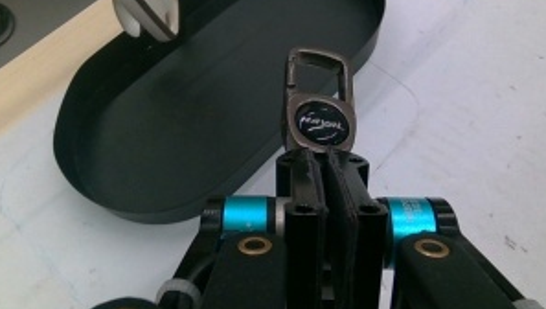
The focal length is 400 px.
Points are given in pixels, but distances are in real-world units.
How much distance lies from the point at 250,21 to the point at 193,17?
0.05m

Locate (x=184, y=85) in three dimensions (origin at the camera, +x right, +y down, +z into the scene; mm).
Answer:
(-72, -57, 332)

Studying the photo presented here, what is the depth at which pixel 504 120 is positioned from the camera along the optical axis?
0.31 m

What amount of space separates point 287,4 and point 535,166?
0.24 metres

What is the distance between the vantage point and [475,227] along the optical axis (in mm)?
272

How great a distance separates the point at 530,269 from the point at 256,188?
0.631 feet

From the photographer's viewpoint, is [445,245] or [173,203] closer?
[445,245]

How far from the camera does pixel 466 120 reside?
1.008ft

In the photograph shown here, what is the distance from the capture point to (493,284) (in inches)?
2.41

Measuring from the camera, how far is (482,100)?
314 millimetres

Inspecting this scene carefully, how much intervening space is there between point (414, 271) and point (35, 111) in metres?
0.35

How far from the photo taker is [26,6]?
1285 millimetres

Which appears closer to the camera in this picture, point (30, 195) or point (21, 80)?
point (30, 195)

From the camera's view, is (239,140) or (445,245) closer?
(445,245)

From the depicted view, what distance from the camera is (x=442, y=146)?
29.9 centimetres

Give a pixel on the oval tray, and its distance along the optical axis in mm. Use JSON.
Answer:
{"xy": [168, 127], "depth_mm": 315}

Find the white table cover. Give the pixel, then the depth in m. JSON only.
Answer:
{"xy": [535, 81], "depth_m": 0.319}

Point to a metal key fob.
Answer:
[322, 118]

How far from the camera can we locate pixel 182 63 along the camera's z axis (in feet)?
1.12

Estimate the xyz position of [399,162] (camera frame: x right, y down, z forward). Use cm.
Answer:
(9.4, 0.6, 29.5)
